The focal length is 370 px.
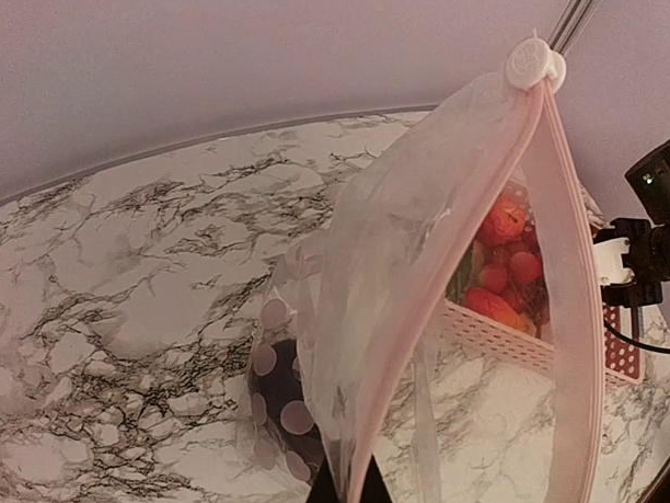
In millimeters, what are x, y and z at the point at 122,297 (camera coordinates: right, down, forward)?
(-231, 48, 353)

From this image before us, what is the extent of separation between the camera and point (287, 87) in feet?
1.624

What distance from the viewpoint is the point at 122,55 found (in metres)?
0.346

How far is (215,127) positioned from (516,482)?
1.966 feet

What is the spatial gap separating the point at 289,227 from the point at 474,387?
27.9 centimetres

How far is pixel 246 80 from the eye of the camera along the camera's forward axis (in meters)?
0.458

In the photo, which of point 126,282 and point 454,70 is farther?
point 454,70

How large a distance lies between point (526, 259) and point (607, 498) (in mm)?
337

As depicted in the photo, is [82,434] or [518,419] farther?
[518,419]

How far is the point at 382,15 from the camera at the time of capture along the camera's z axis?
0.441m

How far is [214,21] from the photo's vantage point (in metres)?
0.366

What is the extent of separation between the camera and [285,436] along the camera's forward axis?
30.4 centimetres

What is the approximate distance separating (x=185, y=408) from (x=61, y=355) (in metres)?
0.153

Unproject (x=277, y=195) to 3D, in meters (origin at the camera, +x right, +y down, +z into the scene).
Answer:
(-0.071, -0.069, 0.453)

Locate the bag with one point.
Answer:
[404,266]

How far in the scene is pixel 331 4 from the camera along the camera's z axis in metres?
0.404

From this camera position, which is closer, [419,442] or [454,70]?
[419,442]

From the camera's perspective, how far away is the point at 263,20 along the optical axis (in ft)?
1.282
